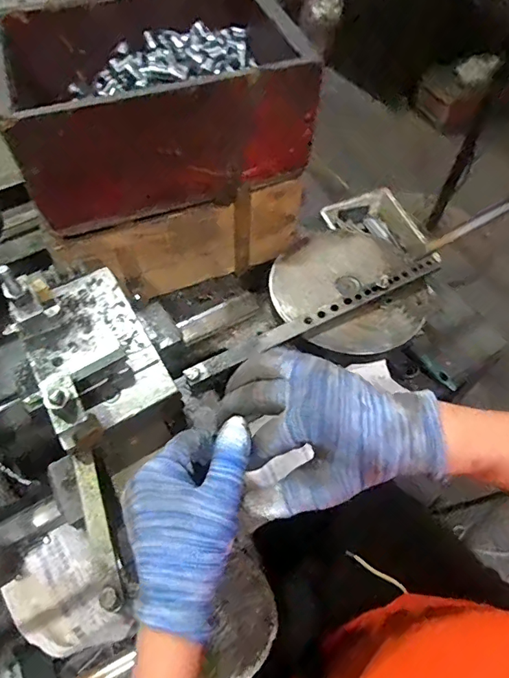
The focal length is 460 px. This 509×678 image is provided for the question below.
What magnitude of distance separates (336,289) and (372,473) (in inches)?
12.47

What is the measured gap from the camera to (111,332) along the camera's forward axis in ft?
1.531

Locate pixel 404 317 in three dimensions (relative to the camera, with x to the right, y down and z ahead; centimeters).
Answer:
(17.6, -2.5, 54.9)

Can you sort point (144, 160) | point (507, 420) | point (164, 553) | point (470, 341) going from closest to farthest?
point (164, 553) → point (507, 420) → point (144, 160) → point (470, 341)

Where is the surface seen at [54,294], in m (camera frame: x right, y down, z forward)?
(-0.213, -0.048, 0.483)

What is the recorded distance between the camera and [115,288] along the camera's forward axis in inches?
19.49

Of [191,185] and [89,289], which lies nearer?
[89,289]

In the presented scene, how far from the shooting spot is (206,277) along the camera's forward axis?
74.7cm

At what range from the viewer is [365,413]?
28.8 centimetres

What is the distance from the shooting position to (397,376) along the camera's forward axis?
0.651 metres

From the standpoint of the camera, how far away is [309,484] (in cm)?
28.2

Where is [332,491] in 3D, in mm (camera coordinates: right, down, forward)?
(47, 93, 281)

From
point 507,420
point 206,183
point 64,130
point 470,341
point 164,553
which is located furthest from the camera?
point 470,341

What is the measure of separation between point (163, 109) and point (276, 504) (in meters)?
0.413

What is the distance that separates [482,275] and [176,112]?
152.7cm

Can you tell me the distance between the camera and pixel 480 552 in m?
0.546

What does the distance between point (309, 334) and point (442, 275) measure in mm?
1406

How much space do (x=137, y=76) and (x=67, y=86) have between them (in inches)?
4.86

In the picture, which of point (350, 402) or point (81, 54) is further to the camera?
point (81, 54)

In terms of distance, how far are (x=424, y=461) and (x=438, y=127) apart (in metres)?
2.518

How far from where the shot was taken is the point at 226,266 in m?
0.737

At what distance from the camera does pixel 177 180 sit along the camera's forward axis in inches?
22.46

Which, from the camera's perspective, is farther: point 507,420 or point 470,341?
point 470,341
